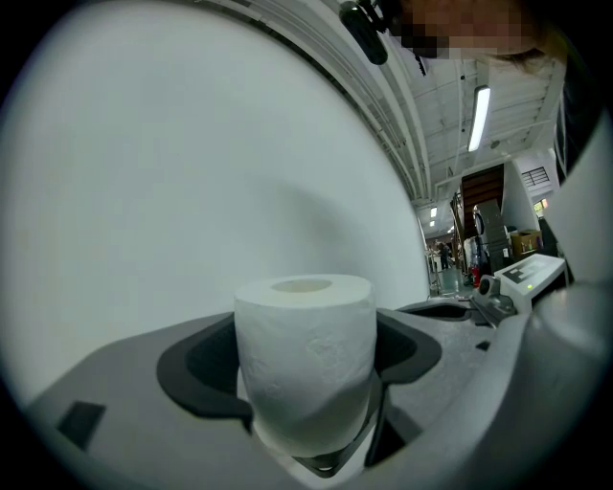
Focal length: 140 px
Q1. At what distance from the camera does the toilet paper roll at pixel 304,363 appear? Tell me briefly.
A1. Along the camera's viewing axis, the toilet paper roll at pixel 304,363 is 2.5 in out.

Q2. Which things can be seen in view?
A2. Paper roll, gripper, pale wall, ceiling lights

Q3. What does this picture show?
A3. A fisheye view from a gripper camera shows a white paper roll in front of a pale wall, with an indoor workspace and ceiling lights in the background.

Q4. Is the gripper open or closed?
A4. Open, around the roll

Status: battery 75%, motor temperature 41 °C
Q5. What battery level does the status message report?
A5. 75%

